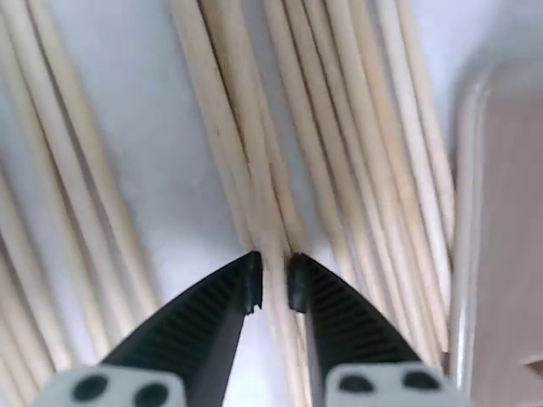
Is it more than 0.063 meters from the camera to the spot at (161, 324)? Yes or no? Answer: Yes.
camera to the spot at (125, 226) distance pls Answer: 0.124 meters.
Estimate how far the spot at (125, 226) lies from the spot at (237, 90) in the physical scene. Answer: 0.057 meters.
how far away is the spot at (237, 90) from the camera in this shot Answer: 0.120 meters.
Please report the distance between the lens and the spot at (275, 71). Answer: 0.123 meters.
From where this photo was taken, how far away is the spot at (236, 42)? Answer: 0.116 meters.
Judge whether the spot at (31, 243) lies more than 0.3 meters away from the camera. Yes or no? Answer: No.
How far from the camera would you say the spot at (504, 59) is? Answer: 0.132 meters.
